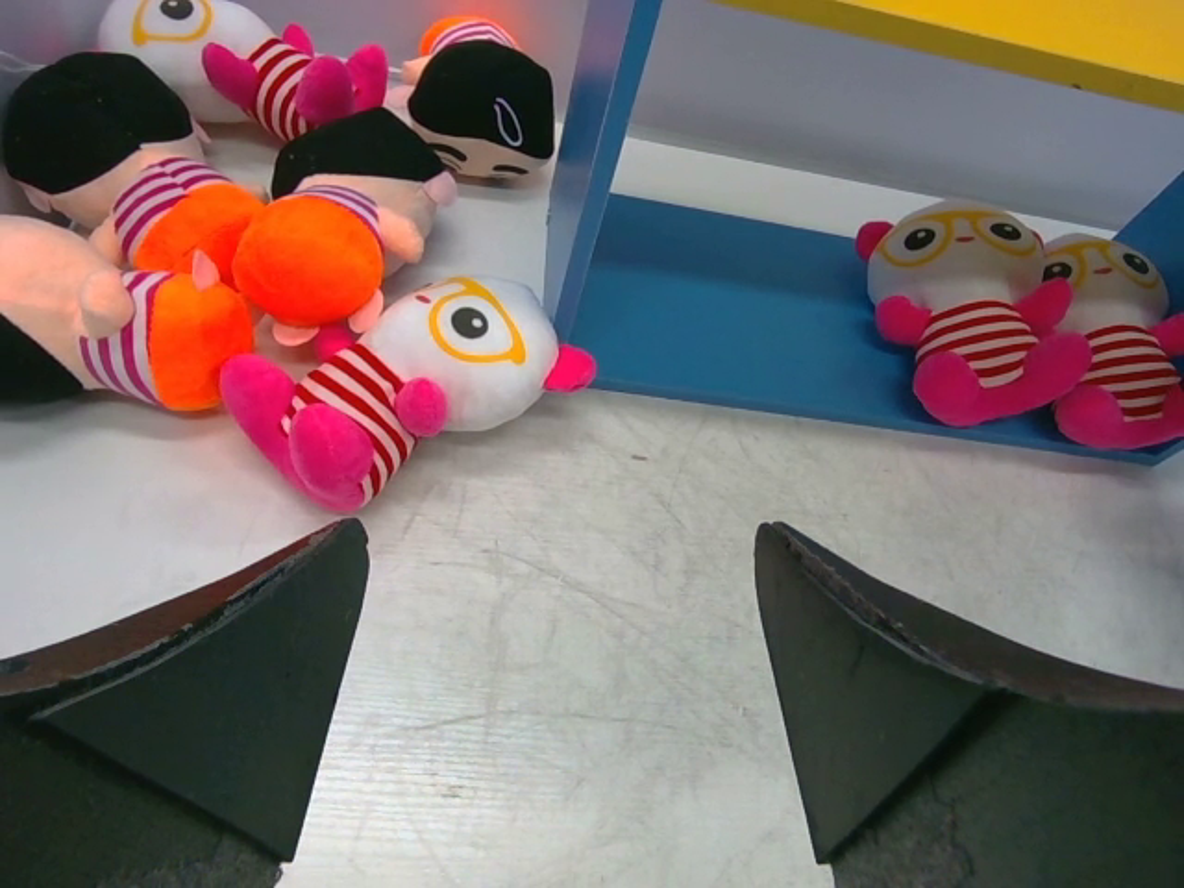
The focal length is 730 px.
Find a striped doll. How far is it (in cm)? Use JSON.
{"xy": [1129, 402], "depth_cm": 51.9}
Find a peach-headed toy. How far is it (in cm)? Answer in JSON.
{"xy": [359, 185], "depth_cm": 44.6}
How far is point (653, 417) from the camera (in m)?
0.51
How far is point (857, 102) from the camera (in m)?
0.68
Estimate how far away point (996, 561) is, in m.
0.50
